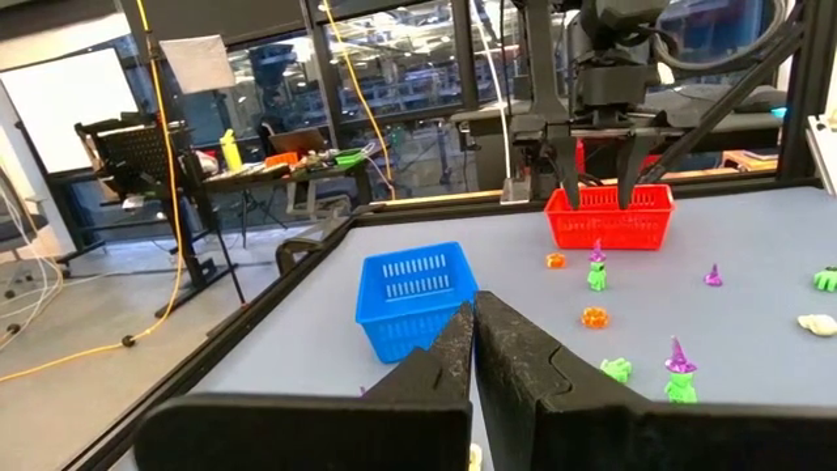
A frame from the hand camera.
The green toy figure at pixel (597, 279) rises 0.8 inches from the table.
